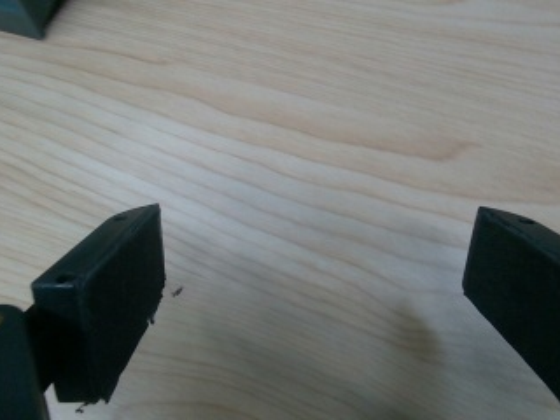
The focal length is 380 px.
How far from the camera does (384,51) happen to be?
0.175 m

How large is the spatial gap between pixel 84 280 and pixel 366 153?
11.2cm

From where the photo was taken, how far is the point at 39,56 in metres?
0.176

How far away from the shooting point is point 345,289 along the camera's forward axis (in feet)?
0.392

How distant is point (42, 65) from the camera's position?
0.568 feet

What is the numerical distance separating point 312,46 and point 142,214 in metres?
0.129

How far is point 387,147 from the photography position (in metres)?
0.147

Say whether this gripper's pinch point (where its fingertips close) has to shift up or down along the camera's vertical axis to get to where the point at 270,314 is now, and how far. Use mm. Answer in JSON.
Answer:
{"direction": "down", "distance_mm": 23}

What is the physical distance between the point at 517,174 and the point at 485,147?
15mm

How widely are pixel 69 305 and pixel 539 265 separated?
85mm

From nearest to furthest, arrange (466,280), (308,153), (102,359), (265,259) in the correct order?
(102,359) → (466,280) → (265,259) → (308,153)

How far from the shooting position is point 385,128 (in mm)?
152

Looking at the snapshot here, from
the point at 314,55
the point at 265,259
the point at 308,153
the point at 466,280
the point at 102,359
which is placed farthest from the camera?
the point at 314,55

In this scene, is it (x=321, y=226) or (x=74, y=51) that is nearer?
(x=321, y=226)

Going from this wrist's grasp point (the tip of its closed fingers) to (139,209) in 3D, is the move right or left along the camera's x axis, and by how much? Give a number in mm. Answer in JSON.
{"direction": "left", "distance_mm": 41}

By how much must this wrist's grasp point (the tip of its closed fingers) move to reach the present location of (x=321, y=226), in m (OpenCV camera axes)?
(0.007, -0.003, 0.018)

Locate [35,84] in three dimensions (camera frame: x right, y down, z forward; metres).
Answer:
(-0.109, -0.056, 0.167)

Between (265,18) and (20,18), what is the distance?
115 millimetres

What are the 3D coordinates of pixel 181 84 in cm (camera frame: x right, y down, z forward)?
(-4.3, -5.5, 16.6)

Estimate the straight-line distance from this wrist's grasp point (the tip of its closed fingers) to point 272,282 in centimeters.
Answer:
2.0

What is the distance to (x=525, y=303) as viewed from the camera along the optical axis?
7.7 centimetres

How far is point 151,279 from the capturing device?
0.283 ft

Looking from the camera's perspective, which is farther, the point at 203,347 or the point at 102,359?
the point at 203,347

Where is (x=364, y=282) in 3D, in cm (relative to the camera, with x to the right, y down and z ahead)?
(2.7, 2.3, 12.1)

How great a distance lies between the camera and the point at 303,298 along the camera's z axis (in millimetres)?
118

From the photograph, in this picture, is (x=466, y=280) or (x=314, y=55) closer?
(x=466, y=280)

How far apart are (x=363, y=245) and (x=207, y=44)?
0.399 feet
